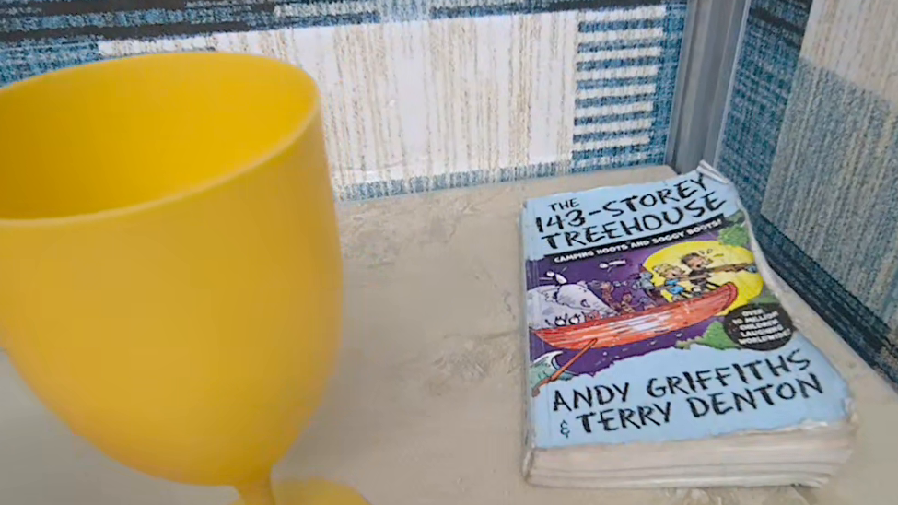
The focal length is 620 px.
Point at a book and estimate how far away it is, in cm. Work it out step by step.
Position in the image: (682, 390)
Endpoints: (527, 328), (794, 325)
Size in the image = sqrt((794 - 527)^2 + (328 - 325)^2) = 267 px
True size: about 12.3 cm
Depth = focal length * true size / size in the image = 620 * 12.3 / 267 = 28.6 cm
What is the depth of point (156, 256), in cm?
11.2
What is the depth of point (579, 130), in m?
0.500
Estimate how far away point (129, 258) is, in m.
0.109
